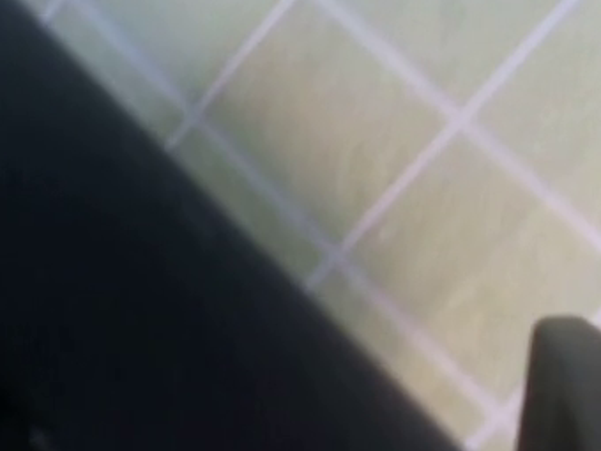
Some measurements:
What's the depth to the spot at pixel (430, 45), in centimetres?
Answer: About 23.0 centimetres.
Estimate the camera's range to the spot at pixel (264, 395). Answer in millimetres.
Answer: About 192 millimetres.
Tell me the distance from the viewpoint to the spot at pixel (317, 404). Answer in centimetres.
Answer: About 18.8 centimetres.
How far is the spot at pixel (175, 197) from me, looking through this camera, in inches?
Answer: About 7.7 inches.
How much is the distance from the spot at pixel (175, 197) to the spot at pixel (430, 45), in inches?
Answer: About 2.7 inches.
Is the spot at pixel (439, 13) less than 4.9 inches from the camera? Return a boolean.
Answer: False
